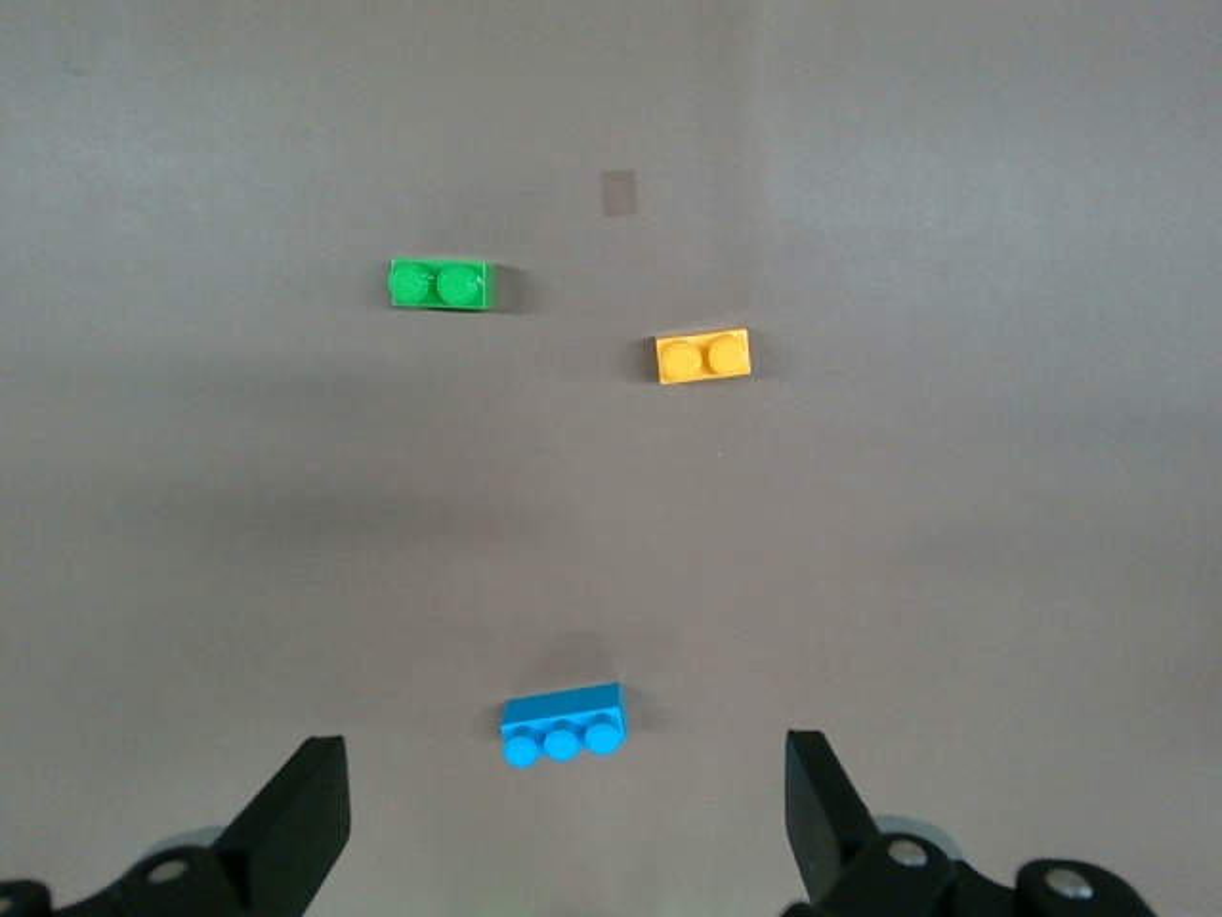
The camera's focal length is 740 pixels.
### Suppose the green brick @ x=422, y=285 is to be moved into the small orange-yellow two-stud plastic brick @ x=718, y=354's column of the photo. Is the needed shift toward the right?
yes

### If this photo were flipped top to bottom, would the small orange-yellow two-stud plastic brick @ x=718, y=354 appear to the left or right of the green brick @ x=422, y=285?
right

